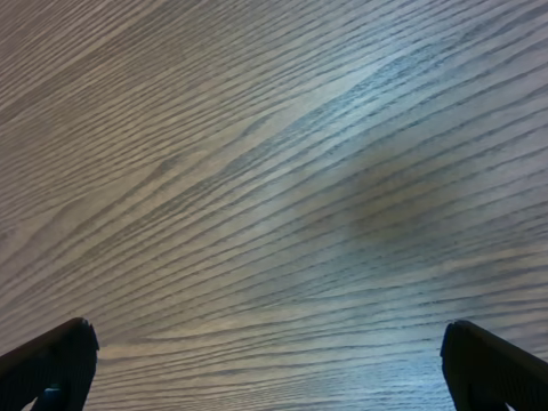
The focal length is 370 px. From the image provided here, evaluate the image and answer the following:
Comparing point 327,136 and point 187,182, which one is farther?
point 187,182

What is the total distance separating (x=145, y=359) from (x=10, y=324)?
144 mm

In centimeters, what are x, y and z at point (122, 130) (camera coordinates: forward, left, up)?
(26.6, 11.0, 5.4)

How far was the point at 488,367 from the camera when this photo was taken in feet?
0.251

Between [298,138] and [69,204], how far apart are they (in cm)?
19.2

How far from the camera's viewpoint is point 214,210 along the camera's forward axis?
0.255 metres

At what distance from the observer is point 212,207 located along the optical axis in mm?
254

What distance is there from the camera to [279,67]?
227 mm

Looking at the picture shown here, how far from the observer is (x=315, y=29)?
21.8cm

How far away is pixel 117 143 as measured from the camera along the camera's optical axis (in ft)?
0.884

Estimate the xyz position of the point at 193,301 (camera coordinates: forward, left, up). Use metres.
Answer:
(0.271, 0.059, -0.071)

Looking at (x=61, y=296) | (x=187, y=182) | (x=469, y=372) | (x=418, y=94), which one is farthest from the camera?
(x=61, y=296)

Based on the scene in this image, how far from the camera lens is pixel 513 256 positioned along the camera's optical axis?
206mm

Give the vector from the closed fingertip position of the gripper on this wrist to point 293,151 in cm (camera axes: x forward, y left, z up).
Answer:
(13.8, -1.4, 6.8)

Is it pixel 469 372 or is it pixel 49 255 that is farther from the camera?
pixel 49 255

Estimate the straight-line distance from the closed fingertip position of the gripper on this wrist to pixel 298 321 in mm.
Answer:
161

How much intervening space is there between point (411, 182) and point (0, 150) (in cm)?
32.2

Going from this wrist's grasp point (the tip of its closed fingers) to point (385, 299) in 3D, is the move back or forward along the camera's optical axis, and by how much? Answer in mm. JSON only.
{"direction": "forward", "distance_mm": 135}

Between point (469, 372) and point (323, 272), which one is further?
point (323, 272)

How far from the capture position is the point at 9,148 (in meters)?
0.300

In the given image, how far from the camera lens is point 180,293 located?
27.3cm

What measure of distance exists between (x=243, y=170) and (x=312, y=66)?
77 millimetres

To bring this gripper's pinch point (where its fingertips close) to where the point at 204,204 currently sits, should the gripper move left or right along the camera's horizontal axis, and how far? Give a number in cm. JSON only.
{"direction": "left", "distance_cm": 4.6}

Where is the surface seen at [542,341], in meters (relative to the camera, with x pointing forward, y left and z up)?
(0.208, -0.151, -0.076)

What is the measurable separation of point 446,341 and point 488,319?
0.482 feet

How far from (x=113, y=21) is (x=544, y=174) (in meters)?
0.285

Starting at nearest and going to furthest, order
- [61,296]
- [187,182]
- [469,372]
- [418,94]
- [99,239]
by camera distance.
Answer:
[469,372] < [418,94] < [187,182] < [99,239] < [61,296]
